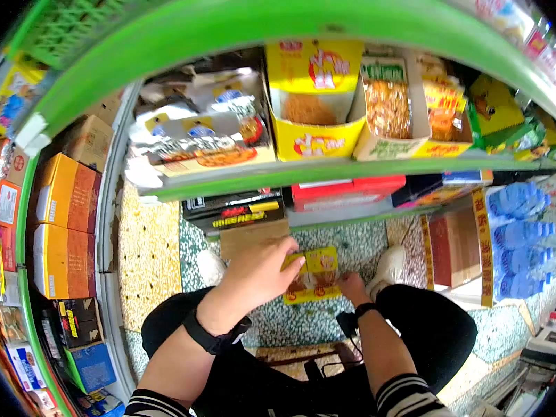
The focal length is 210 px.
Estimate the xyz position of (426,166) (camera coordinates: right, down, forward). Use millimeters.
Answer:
(278, -79, 326)

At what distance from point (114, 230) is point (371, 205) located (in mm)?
1059

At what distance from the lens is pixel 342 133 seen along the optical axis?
0.235 metres

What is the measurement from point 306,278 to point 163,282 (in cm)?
58.5

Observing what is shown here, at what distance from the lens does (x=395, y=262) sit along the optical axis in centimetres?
64.0

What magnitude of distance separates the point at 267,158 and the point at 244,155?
0.042 m

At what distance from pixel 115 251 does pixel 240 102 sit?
3.138 ft

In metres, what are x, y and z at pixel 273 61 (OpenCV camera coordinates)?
(-0.006, -0.172, 0.207)

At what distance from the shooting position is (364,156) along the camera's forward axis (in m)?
0.286

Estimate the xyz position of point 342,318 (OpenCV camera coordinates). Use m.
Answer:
(0.154, 0.262, 0.444)

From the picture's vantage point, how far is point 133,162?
0.302m

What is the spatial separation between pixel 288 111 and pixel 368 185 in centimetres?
25.6

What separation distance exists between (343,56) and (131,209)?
1016 mm

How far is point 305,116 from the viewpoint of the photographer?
271 mm

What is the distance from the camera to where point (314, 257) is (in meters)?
0.715

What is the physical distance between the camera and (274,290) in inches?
10.37

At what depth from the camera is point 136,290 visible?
0.757m

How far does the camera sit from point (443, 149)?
0.878 feet
